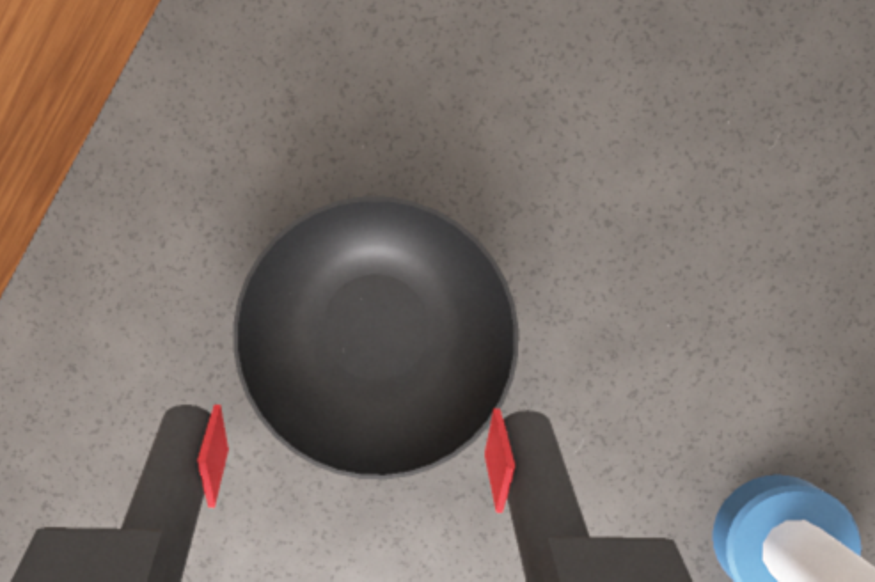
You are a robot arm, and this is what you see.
The straight-line distance between the gripper tips and the bowl located at column 375, row 338 is 27.0 cm.
The distance from the camera to the spot at column 297, row 542 is 43.0 cm.
Along the tool axis, the spot at column 599, row 371 sits beyond the tool tip by 20.2 cm.
The axial distance from the jaws to the spot at column 157, row 148 is 29.7 cm.
